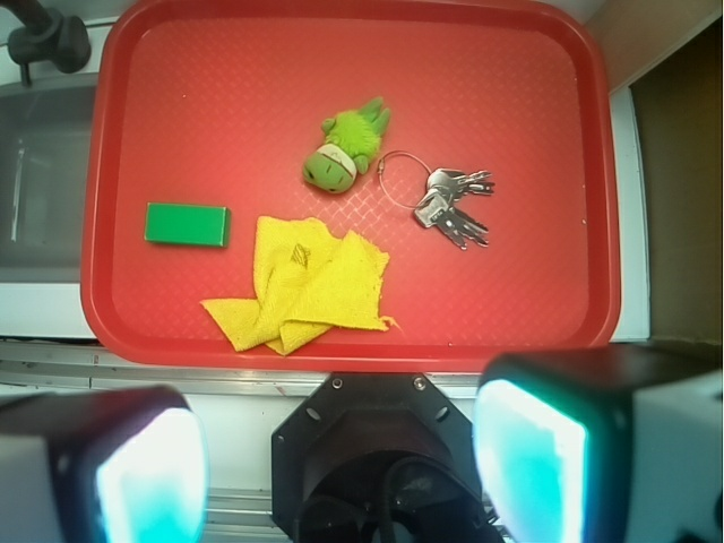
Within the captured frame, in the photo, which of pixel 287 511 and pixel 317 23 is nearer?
pixel 287 511

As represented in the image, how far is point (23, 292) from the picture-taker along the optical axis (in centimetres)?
28.5

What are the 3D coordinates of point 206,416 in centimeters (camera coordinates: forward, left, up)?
(27.9, 10.4, -10.6)

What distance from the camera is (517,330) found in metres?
0.28

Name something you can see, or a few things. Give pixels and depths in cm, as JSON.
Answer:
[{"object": "red tray", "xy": [543, 306], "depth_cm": 28.7}, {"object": "crumpled yellow cloth", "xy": [304, 283], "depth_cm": 26.9}, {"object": "lime-green plush toy", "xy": [345, 146], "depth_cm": 25.6}, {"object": "green block", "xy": [187, 223], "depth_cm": 27.2}]

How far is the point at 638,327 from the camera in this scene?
11.37 inches

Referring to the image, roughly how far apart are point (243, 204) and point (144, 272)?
0.09 meters

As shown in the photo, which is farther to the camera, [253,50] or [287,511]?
[253,50]

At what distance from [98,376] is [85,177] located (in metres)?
0.16

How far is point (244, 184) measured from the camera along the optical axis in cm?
28.8

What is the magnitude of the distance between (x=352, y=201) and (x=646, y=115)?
261mm

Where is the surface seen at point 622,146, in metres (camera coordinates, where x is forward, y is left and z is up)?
(0.296, -0.235, 0.110)

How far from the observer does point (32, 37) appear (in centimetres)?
25.8

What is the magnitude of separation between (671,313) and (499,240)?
0.15 m

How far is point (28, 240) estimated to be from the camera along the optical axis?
287mm

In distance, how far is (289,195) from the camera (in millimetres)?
288

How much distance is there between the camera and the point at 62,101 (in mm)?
292
